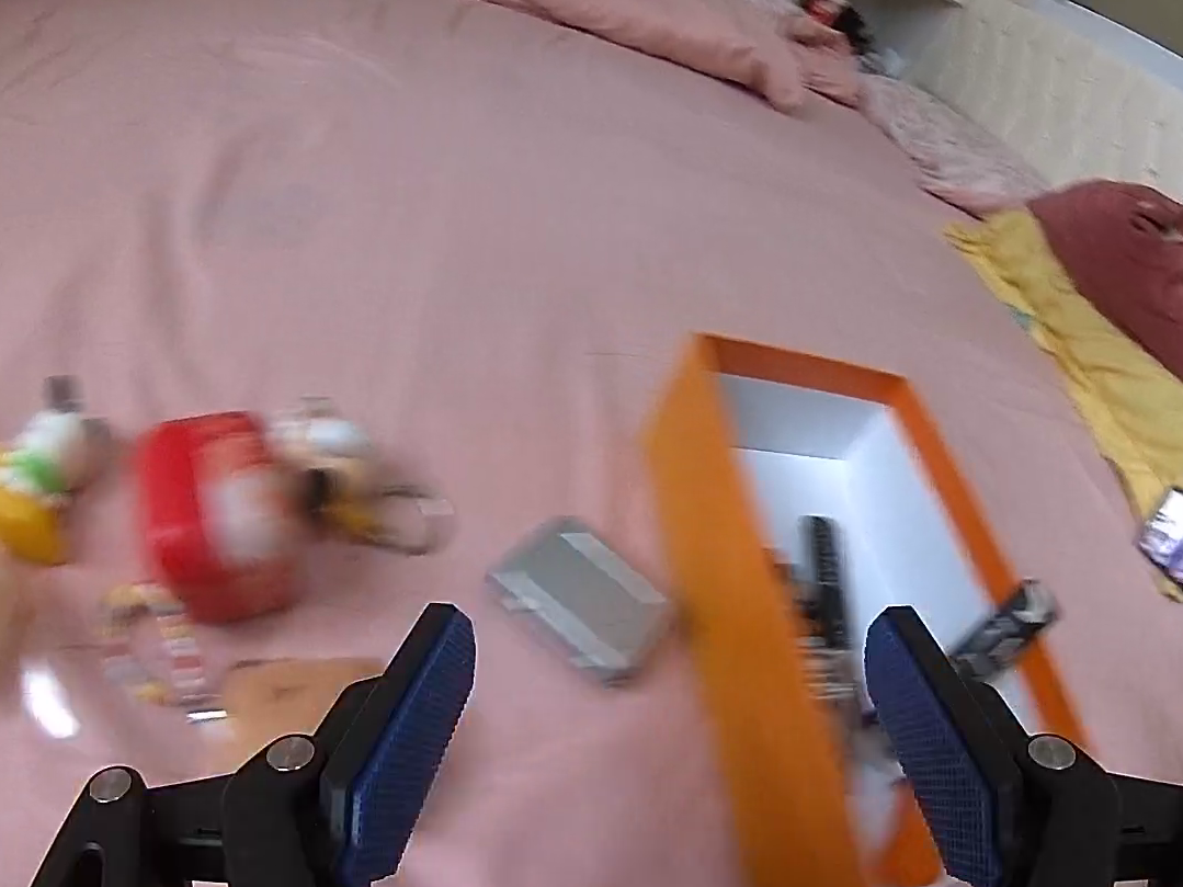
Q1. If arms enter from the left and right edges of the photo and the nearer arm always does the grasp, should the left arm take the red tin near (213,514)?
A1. yes

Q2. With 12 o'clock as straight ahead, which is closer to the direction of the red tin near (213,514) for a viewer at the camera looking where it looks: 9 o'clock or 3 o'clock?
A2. 9 o'clock

